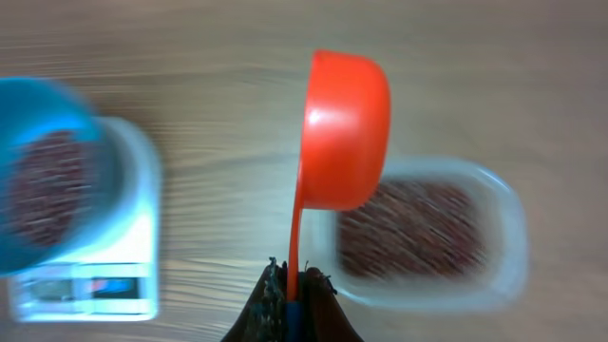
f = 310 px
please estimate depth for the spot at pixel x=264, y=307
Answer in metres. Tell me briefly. About 0.066m.
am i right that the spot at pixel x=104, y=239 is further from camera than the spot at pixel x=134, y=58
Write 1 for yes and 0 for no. 0
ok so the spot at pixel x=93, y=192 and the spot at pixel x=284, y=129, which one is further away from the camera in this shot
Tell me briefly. The spot at pixel x=284, y=129 is farther.
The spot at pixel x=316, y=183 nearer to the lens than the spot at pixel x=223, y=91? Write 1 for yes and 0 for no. 1
